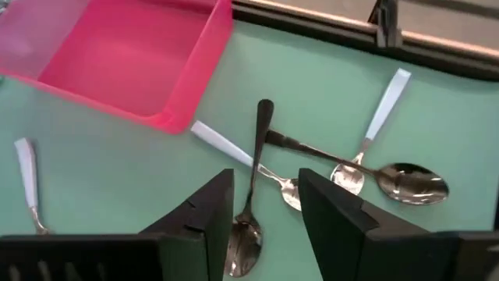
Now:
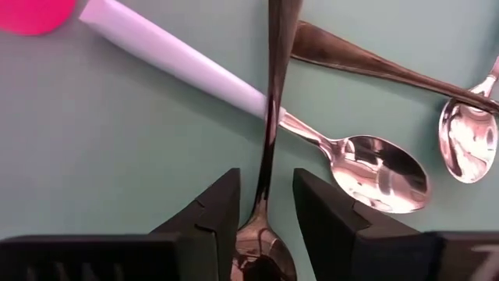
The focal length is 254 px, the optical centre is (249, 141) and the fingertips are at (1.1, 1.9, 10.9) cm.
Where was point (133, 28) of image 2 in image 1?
[207, 132]
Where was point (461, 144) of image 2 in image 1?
[340, 182]
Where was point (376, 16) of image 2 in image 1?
[305, 126]
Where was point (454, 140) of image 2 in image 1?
[337, 180]
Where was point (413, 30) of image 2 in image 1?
[322, 132]
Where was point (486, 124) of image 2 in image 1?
[354, 175]
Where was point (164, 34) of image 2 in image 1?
[217, 134]
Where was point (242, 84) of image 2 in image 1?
[244, 153]
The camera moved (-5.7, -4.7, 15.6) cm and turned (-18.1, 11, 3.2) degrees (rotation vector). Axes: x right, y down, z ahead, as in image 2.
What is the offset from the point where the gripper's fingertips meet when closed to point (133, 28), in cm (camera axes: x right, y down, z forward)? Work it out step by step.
In image 1: (207, 132)
Lens distortion: small, but there's too little parallax to triangulate reliably
Depth by eye: about 10.8 cm
Right of the camera = (x - centre x) * depth / focal length = (133 - 249) * 10.8 / 254 = -4.9 cm
Down from the camera = (y - centre y) * depth / focal length = (28 - 141) * 10.8 / 254 = -4.8 cm
Offset = (right, down, depth) - fingertips = (-4.9, -4.8, 10.8) - (1.1, 1.9, 10.9) = (-6.0, -6.7, -0.1) cm
Between the fingers? no
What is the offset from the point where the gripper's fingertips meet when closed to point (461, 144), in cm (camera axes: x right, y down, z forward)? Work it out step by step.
In image 1: (340, 182)
Lens distortion: small
Corrected for the turn = (340, 182) rotated by (18.1, -11, -3.2) degrees = (288, 97)
Shift in x = 288 - 461 = -173 px
Pixels from centre = 288 - 249 = 39 px
Depth = (focal length * move right - pixels from centre * move ahead) / shift = (254 * (-5.7) - 39 * 15.6) / (-173) = (-1447.8 - 608.4) / (-173) = -2056.2 / (-173) = 11.9 cm
Right of the camera: about 10.1 cm
Down from the camera: about 0.2 cm
Offset = (right, down, depth) - fingertips = (10.1, 0.2, 11.9) - (1.1, 1.9, 10.9) = (9.0, -1.7, 1.0) cm
Between the fingers? no
